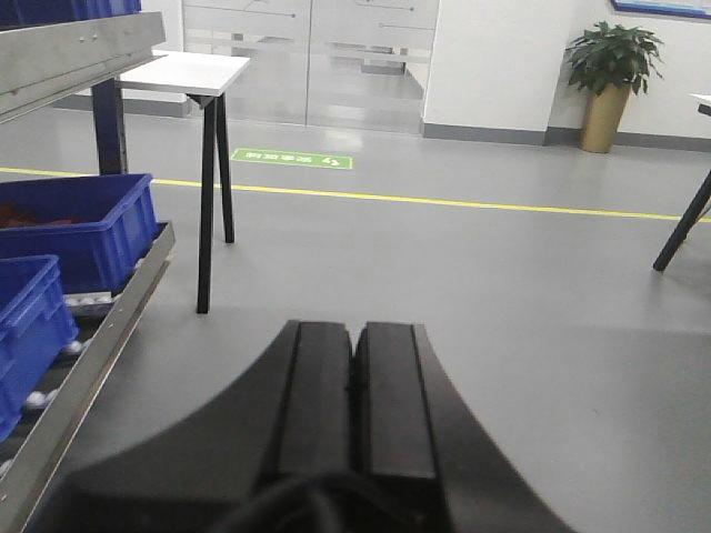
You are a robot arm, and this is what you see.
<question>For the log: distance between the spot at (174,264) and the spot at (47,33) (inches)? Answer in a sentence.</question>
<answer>The distance from the spot at (174,264) to the spot at (47,33) is 53.8 inches.</answer>
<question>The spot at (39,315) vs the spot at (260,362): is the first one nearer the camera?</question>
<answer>Nope.</answer>
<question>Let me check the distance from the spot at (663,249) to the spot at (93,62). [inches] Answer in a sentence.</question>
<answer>The 3D distance between the spot at (663,249) and the spot at (93,62) comes to 92.6 inches.</answer>
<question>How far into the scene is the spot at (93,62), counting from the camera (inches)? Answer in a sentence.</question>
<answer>The z-distance from the camera to the spot at (93,62) is 40.9 inches.</answer>
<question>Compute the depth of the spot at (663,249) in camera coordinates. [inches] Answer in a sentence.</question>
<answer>The camera's distance to the spot at (663,249) comes out to 95.5 inches.</answer>
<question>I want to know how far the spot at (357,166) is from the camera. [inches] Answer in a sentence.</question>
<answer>The camera's distance to the spot at (357,166) comes out to 138.4 inches.</answer>
